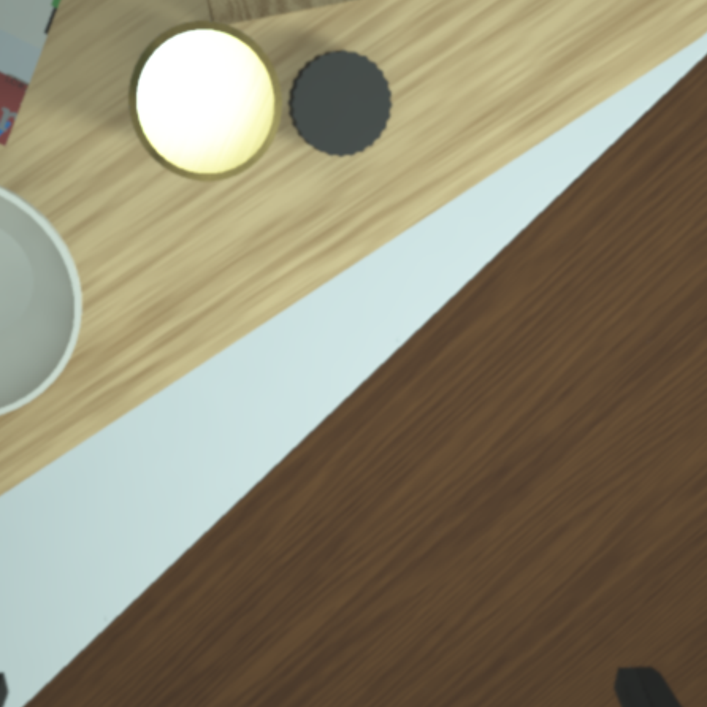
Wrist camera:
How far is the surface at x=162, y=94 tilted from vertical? Around 90 deg.
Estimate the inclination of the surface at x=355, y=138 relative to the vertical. Around 90 deg.
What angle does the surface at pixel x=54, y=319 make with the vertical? Around 34 deg.
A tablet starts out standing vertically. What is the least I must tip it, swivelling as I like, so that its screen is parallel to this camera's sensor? Around 69 deg.
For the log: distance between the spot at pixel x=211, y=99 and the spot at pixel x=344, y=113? Around 0.13 m.
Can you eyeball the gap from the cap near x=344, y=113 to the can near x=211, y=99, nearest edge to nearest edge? Around 0.02 m.
